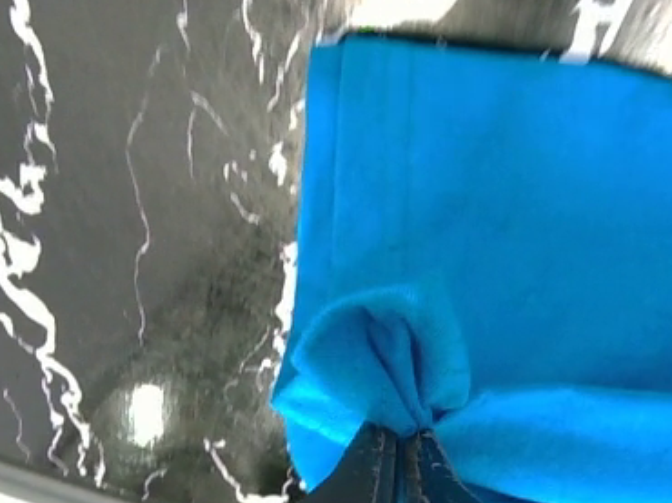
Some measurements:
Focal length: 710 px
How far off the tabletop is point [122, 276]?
It's 0.0 cm up.

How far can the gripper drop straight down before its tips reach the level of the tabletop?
The drop is 11.2 cm.

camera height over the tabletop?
The camera is at 21.4 cm.

